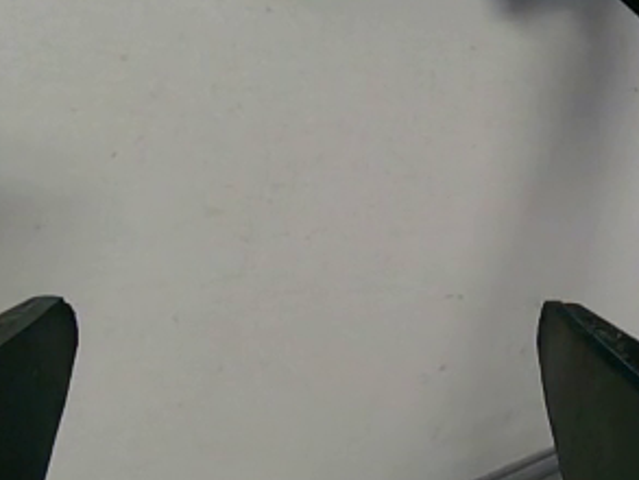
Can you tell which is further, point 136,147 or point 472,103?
point 472,103

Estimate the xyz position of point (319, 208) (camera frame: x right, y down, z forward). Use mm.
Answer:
(0, -15, 393)

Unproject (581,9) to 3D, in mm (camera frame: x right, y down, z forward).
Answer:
(152, -134, 492)

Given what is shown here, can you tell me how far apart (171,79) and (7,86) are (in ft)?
0.20

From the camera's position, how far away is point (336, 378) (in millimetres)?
453

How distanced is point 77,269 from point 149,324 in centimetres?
4.6

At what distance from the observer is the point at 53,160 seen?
0.29m

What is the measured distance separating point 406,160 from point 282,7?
0.12 metres

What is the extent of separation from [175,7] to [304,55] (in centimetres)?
6.9

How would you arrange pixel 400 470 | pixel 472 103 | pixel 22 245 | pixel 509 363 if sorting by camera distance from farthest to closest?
pixel 509 363 > pixel 400 470 > pixel 472 103 > pixel 22 245

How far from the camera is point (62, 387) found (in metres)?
0.15

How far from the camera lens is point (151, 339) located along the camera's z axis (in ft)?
1.15

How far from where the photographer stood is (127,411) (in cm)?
35.5

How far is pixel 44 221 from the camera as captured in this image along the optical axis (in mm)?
295

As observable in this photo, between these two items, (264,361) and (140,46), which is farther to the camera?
(264,361)

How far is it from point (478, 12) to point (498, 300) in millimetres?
202

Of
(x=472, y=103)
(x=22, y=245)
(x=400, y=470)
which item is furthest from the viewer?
(x=400, y=470)

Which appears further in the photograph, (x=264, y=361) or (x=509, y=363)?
(x=509, y=363)

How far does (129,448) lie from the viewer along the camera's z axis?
1.197 feet

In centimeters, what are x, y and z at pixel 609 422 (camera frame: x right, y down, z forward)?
(3.8, 2.4, 11.2)

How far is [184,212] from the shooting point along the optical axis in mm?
337

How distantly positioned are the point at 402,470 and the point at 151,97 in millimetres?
329

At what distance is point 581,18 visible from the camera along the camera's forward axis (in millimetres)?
496
